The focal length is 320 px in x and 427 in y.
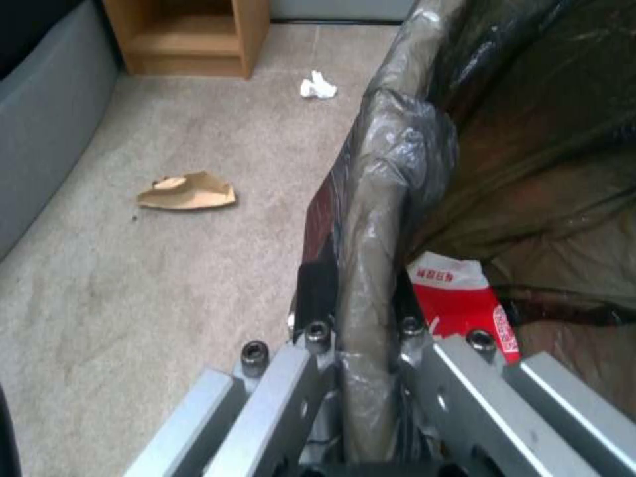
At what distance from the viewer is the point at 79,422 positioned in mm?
521

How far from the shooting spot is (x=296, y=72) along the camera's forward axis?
3.443ft

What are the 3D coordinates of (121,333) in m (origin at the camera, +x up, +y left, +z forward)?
(-0.126, 0.367, 0.607)

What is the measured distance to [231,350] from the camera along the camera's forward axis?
575mm

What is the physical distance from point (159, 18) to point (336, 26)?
63.0 cm

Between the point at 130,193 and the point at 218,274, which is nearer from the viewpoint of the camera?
the point at 218,274

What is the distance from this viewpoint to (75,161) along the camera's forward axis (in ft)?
2.81

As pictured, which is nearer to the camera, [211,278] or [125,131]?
[211,278]

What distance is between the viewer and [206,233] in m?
0.73

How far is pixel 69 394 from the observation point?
0.54 metres

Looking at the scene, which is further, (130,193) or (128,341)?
(130,193)

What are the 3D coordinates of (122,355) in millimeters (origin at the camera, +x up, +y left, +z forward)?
(-151, 351, 585)

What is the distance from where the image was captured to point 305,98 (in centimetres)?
97.0

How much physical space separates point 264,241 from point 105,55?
712 millimetres

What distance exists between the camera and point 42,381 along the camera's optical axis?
54.7 cm

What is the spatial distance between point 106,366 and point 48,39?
0.64 m

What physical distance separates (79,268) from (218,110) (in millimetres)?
487
